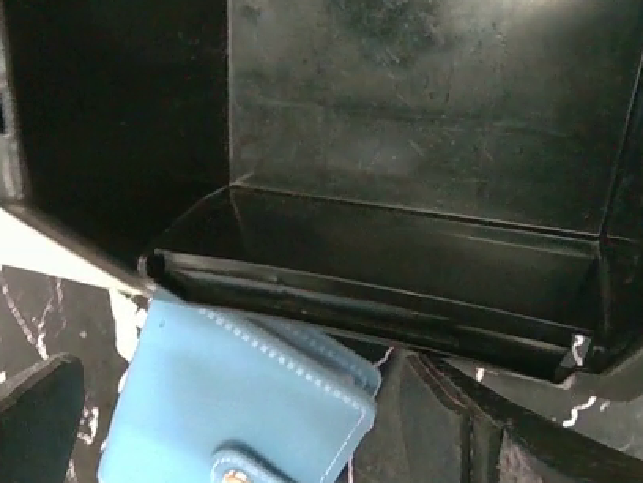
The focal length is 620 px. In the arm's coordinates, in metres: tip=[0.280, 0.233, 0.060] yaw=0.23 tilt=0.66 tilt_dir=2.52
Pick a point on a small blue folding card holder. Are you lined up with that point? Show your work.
Small blue folding card holder: at (243, 415)
Going straight down, the gripper lands at: (311, 300)
Error right in the picture ≈ -0.013 m
Error up in the picture ≈ -0.034 m
Picture right, in the arm's axes = (cos(yaw), sin(yaw)) = (cos(0.23), sin(0.23)) = (0.974, 0.228)
Picture up, in the arm's axes = (-sin(yaw), cos(yaw)) = (-0.228, 0.974)
Move = error right · picture right + error up · picture up = -0.013 · (0.974, 0.228) + (-0.034) · (-0.228, 0.974) = (-0.005, -0.036) m
New position = tip + move = (0.280, 0.233) + (-0.005, -0.036) = (0.275, 0.197) m
Length of the move = √((-0.005)² + (-0.036)²) = 0.036 m
Lined up (within 0.02 m)? 0.036 ≥ 0.02, so no
